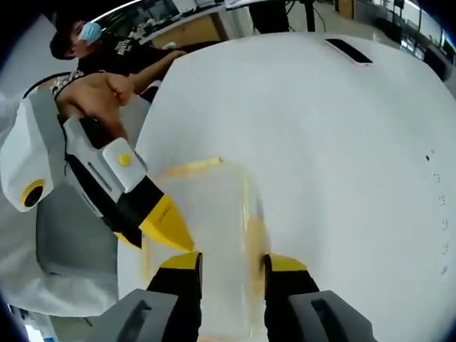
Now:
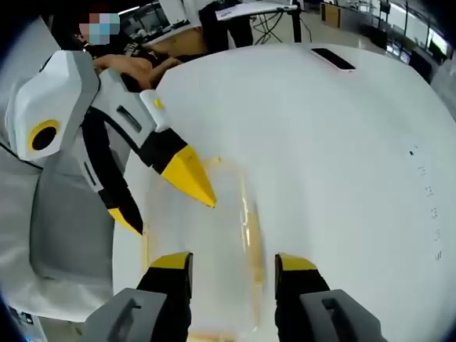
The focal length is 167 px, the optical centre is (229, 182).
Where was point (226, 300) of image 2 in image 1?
[223, 304]
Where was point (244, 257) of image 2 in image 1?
[243, 264]
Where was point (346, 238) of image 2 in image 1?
[351, 251]
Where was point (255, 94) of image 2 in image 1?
[263, 87]
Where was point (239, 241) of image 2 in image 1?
[238, 248]
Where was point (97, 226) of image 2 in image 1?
[101, 222]
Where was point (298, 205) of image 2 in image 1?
[304, 212]
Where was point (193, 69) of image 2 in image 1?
[201, 60]
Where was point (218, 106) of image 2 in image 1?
[224, 99]
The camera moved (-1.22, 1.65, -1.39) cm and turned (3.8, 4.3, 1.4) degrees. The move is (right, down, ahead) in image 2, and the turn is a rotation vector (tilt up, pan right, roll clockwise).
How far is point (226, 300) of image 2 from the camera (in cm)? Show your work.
Same point in image 1: (223, 304)
Lens distortion: too large to triangulate
Depth ≈ 16.9 cm
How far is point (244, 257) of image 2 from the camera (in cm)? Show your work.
Same point in image 1: (243, 264)
Lens distortion: too large to triangulate
Depth ≈ 18.8 cm
